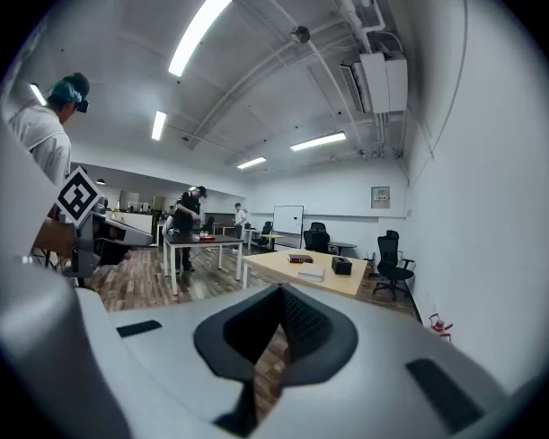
Question: Please give distance of the spot at pixel <199, 248> from the spot at pixel <252, 173>.
A. 356 cm
B. 749 cm
Answer: A. 356 cm

Question: Please give distance of the spot at pixel <359, 208> from the spot at pixel <341, 129>.
A. 335 cm
B. 195 cm
Answer: B. 195 cm

Question: Please give distance of the spot at pixel <191, 210> from the spot at pixel <364, 201>.
A. 837 cm
B. 385 cm
Answer: B. 385 cm

Question: 500 cm — is the spot at pixel <364, 201> closer than that to the camera?
A. Yes
B. No
Answer: A. Yes

